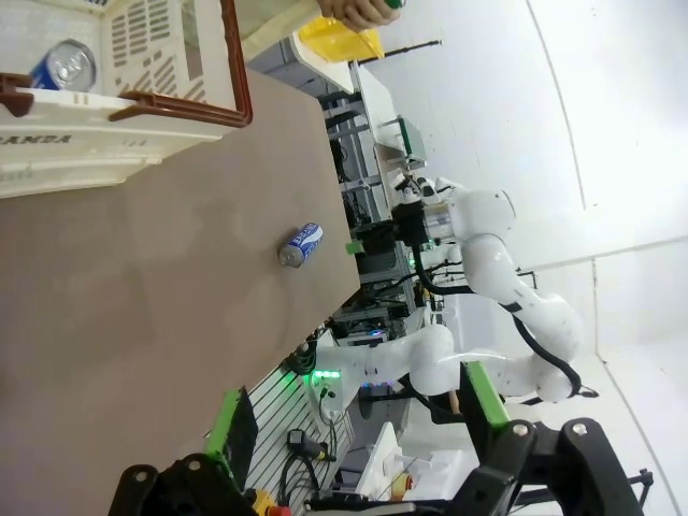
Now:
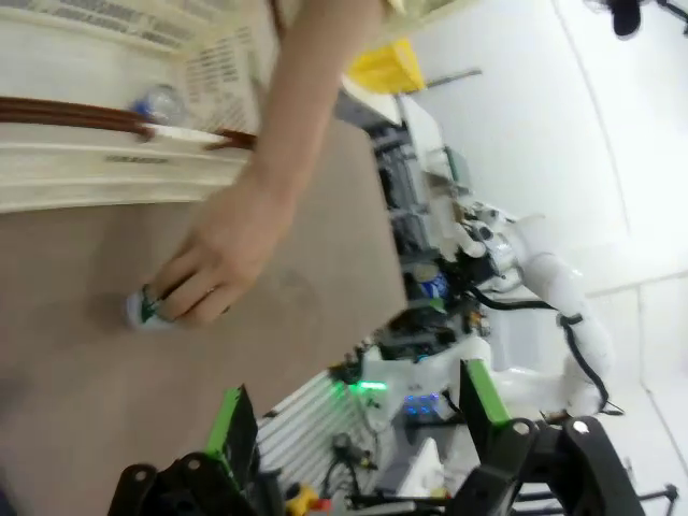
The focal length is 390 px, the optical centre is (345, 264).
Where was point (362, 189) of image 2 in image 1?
[314, 163]
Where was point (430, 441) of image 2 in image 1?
[388, 425]
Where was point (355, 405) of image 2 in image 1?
[309, 396]
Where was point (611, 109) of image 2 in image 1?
[570, 85]
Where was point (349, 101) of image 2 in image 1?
[302, 69]
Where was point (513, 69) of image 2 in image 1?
[471, 42]
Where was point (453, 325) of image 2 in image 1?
[406, 298]
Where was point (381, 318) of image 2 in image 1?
[335, 304]
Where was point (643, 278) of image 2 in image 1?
[598, 254]
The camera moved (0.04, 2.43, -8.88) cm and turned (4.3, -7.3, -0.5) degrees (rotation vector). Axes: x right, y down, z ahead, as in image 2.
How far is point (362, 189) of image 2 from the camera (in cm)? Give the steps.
In image 1: (314, 163)
Lens distortion: small
Without the rotation = (314, 163) rotated by (-4.3, 7.3, 0.5) degrees = (365, 194)
Disparity in y = 194 − 189 = 5 px, too small to triangulate
Depth by eye ≈ 112.4 cm
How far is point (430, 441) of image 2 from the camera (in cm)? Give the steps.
In image 1: (388, 425)
Lens distortion: too large to triangulate
Depth by eye ≈ 134.3 cm
